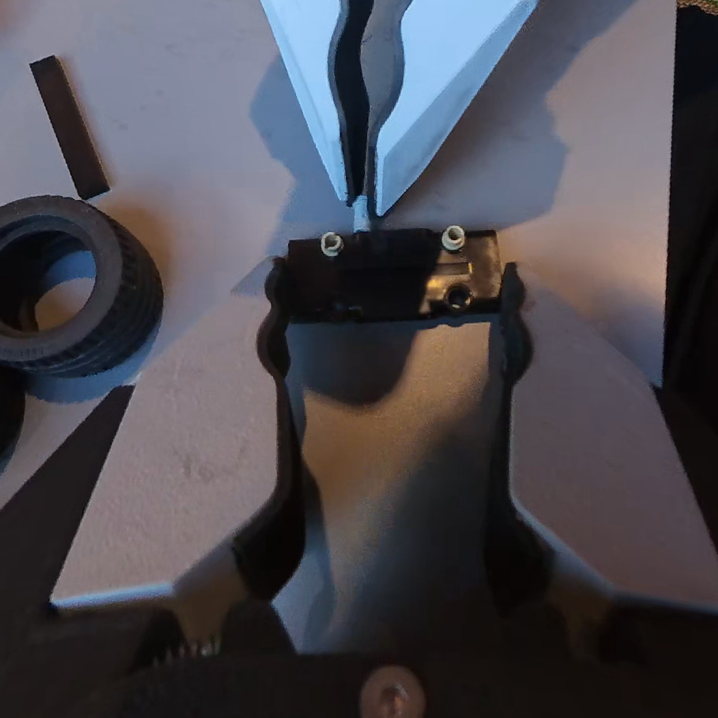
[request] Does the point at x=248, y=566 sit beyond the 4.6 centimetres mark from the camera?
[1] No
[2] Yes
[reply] 2
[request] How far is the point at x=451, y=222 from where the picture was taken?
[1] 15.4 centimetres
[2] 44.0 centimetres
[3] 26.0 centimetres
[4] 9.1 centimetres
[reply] 1
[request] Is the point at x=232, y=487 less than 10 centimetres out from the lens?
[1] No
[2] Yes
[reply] 2
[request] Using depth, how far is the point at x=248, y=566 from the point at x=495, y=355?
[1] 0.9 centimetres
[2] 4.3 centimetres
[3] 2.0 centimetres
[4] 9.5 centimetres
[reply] 4
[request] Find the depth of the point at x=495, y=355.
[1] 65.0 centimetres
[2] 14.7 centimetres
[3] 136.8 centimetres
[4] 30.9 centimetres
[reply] 2
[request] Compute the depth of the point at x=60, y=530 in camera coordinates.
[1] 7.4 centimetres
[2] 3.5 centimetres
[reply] 1
